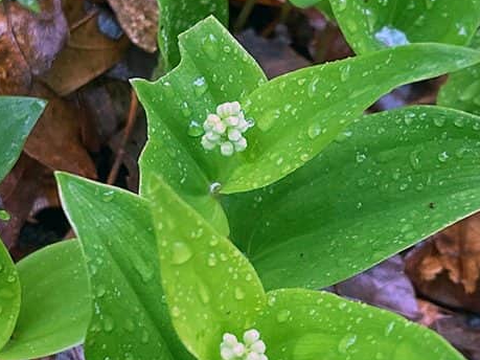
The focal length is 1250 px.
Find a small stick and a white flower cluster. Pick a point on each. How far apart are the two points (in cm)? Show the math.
Small stick: pixel (123, 139), depth ≈ 25.6 cm
White flower cluster: pixel (226, 130), depth ≈ 19.4 cm
Gap across the image ≈ 1.9 cm
Depth gap = 25.6 - 19.4 = 6.2 cm
Straight-line distance = √(gap across the image² + depth gap²) = √(1.9² + 6.2²) = 6.5 cm
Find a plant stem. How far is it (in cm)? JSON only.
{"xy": [252, 1], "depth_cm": 26.2}
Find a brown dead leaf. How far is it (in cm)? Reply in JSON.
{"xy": [136, 12], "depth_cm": 26.7}
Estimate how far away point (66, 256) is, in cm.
21.3
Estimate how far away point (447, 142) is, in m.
0.20
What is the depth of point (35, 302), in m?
0.21
